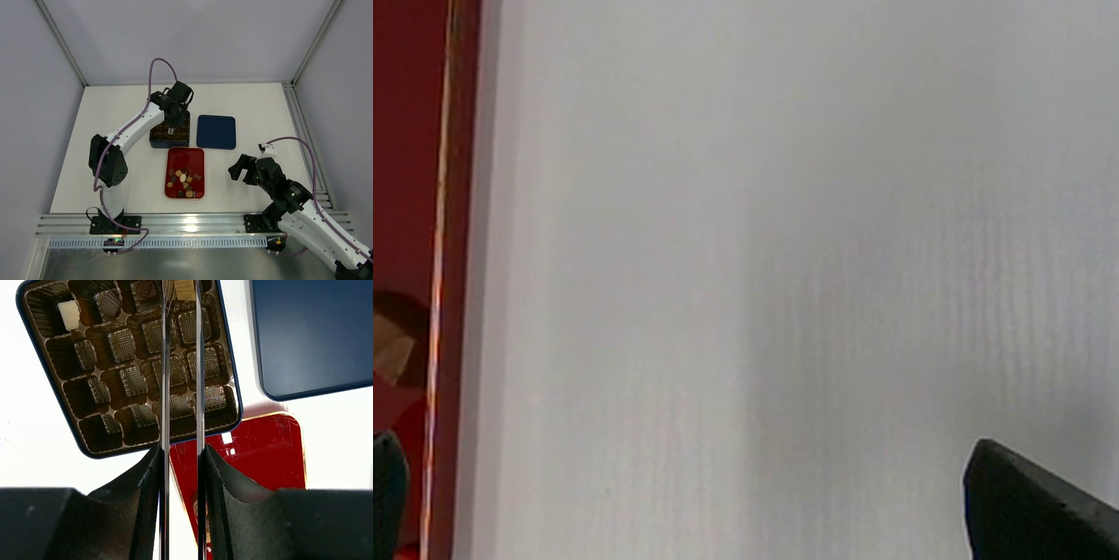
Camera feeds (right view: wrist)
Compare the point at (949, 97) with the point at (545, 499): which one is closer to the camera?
The point at (949, 97)

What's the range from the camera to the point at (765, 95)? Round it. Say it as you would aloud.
Twenty-six centimetres

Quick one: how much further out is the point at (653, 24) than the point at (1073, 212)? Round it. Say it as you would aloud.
Five centimetres

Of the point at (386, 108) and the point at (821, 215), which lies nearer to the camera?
The point at (821, 215)

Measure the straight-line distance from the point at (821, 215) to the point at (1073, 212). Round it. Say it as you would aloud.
Six centimetres

